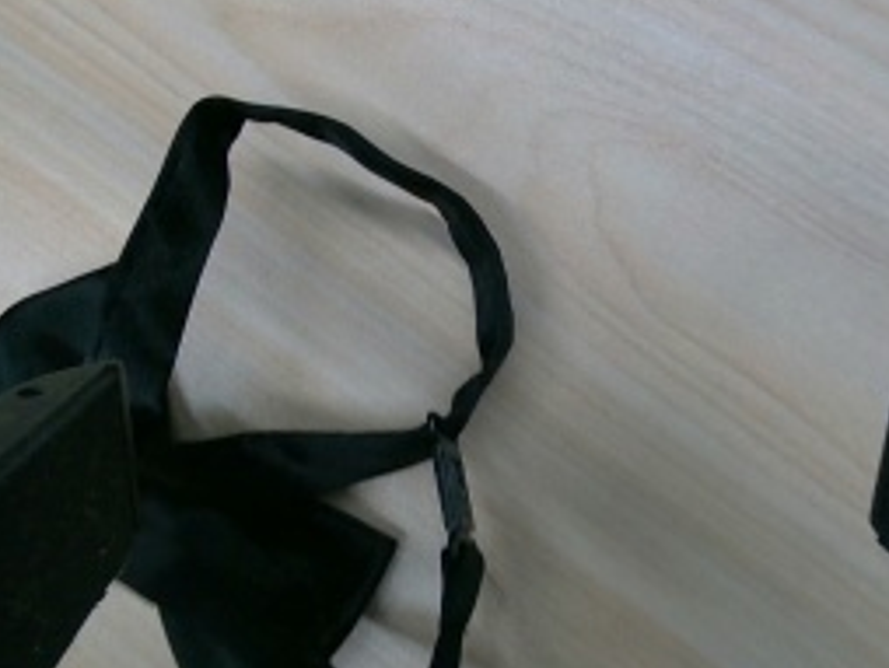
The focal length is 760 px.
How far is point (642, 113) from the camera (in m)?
0.152
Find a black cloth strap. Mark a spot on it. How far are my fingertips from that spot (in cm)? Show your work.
Where the fingertips would meet: at (492, 383), depth ≈ 11.2 cm
Black cloth strap: at (257, 564), depth ≈ 14.6 cm
Ahead = object depth - fingertip depth = 14.6 - 11.2 = 3.4 cm
Right of the fingertips ≈ -4.2 cm
Down from the fingertips ≈ 3.7 cm
Distance = √(ahead² + right² + down²) = √(3.4² + (-4.2)² + 3.7²) = 6.5 cm
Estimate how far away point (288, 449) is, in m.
0.148
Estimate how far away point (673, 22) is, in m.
0.151
